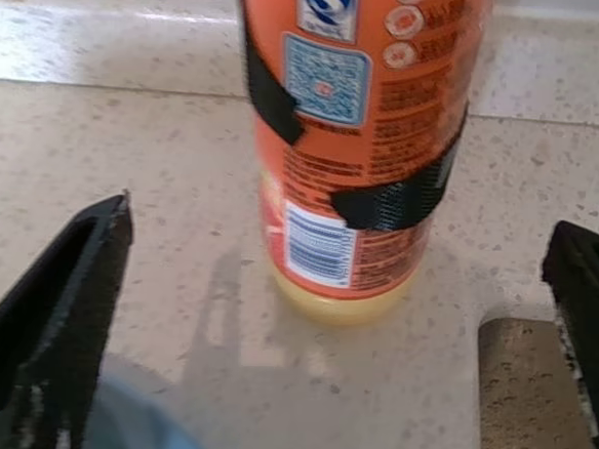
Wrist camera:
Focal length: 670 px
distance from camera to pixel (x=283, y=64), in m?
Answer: Approx. 0.142 m
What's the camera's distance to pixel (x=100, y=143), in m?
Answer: Approx. 0.278 m
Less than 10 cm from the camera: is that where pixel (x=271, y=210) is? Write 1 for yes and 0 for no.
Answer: 0
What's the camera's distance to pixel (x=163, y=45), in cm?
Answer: Approx. 27.9 cm
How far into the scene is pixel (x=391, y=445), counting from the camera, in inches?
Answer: Approx. 7.9 in
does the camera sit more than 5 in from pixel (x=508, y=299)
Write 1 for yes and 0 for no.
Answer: 1
